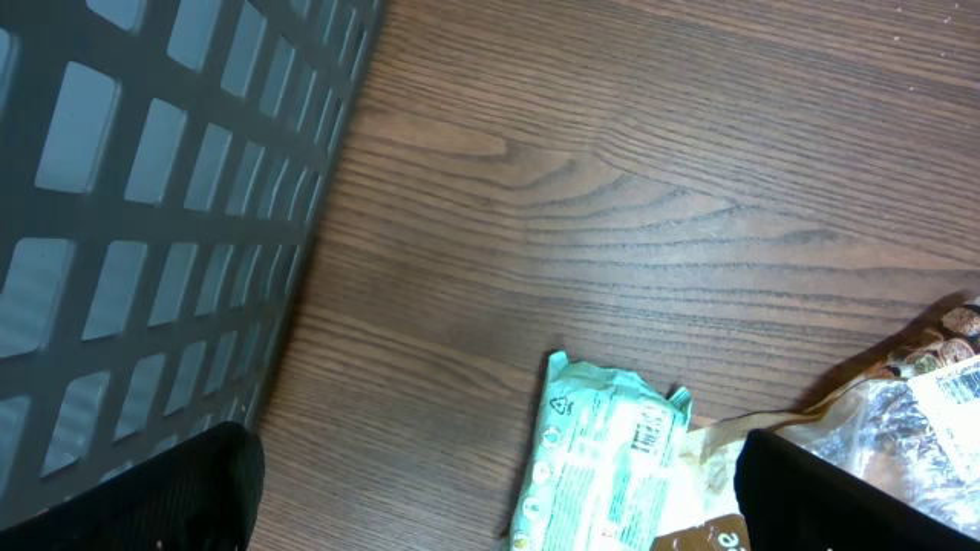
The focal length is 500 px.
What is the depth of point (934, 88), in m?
0.27
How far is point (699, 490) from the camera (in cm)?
25.8
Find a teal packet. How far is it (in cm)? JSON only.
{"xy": [610, 429], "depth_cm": 25.7}
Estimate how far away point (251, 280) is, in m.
0.23
